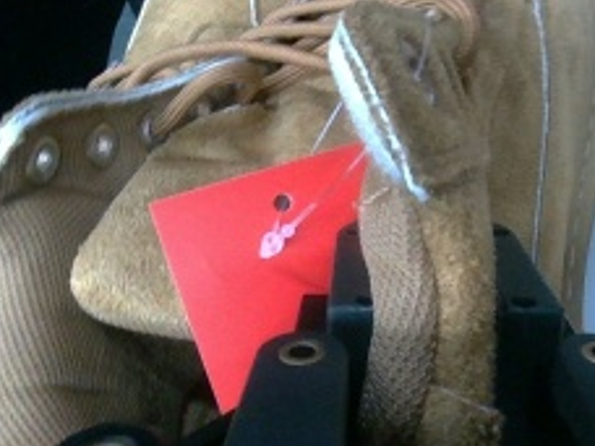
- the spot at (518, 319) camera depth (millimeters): 75
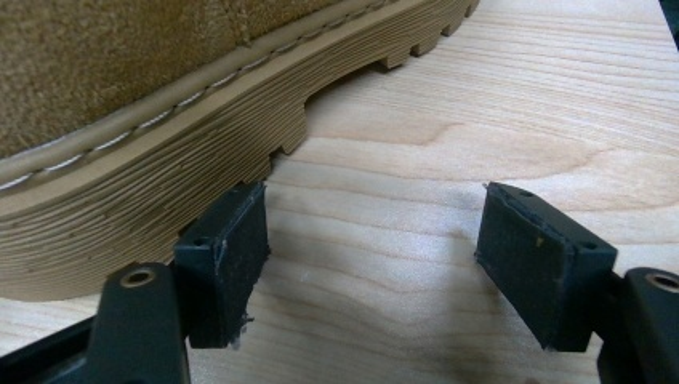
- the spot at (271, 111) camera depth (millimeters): 99
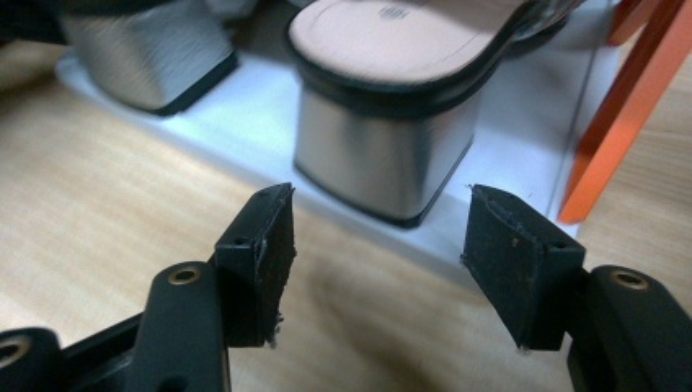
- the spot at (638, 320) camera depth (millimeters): 52
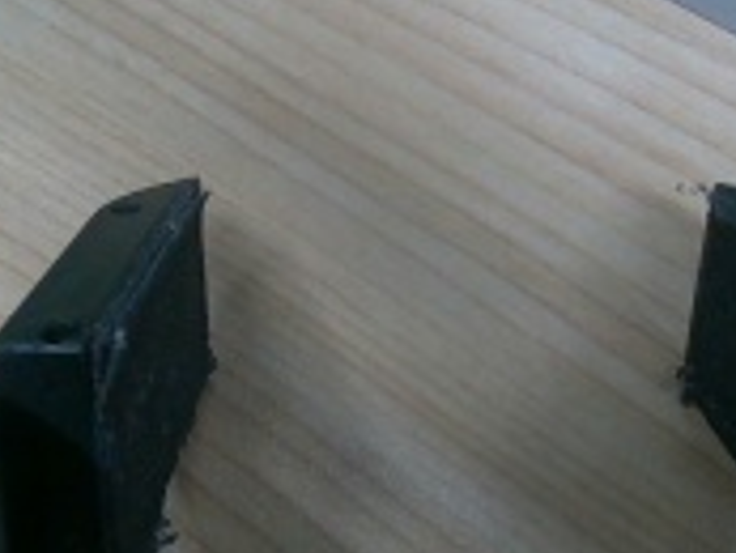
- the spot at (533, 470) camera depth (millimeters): 103
